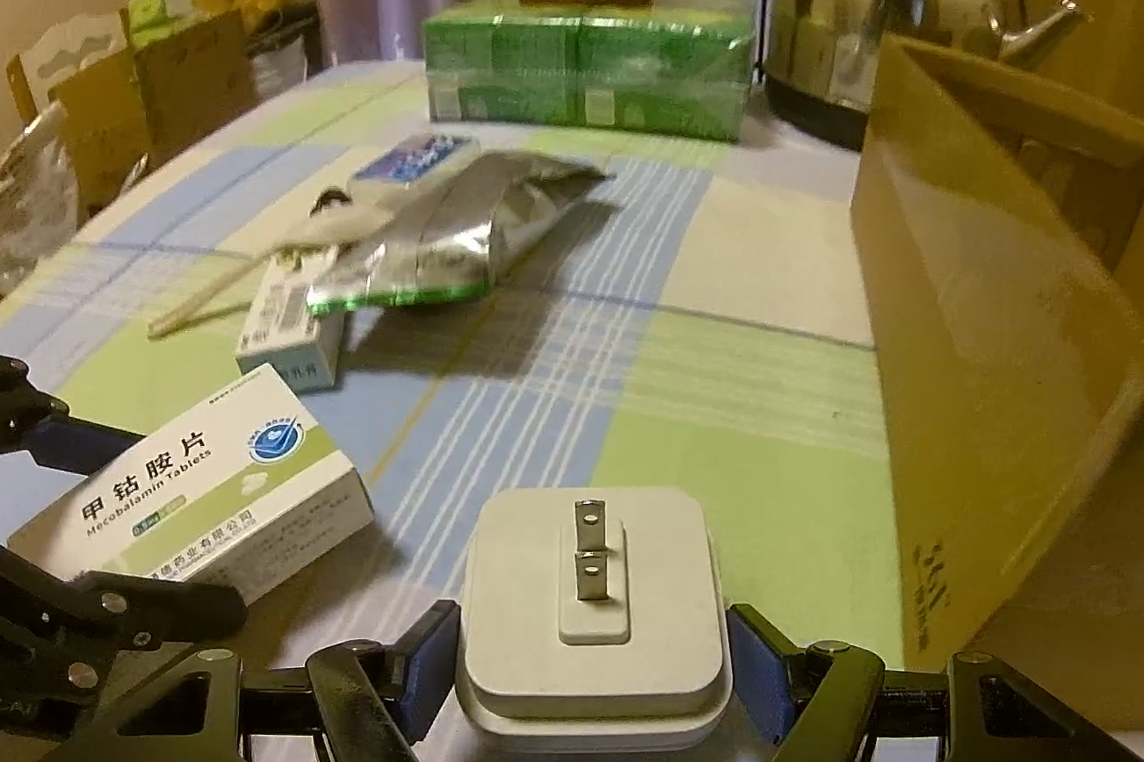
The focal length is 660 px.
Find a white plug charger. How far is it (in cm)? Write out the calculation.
Position in the image: (592, 594)
Opposite edges: (462, 621), (723, 617)
Span in the image = √((723 - 462)² + (621 - 617)²) = 261 px
True span ≈ 5.1 cm
Depth = focal length · true span / span in the image = 660 · 5.1 / 261 = 12.9 cm
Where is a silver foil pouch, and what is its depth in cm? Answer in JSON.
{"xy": [445, 246], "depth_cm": 24.8}
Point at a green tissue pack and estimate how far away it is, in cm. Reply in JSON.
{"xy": [670, 63], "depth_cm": 43.0}
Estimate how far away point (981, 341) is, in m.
0.157
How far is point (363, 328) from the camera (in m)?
0.301
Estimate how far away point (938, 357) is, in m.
0.193
